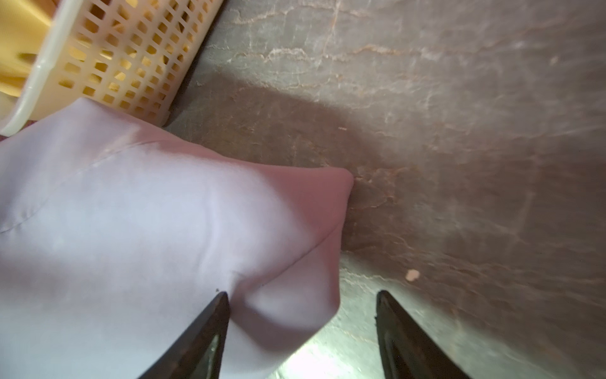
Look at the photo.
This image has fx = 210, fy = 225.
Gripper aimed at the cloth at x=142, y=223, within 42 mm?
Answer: No
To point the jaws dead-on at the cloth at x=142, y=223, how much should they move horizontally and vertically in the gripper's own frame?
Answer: Left: 74 mm, up: 29 mm
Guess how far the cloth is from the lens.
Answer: 99 mm
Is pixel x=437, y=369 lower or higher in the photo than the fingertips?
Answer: Lower
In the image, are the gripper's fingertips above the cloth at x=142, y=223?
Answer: No
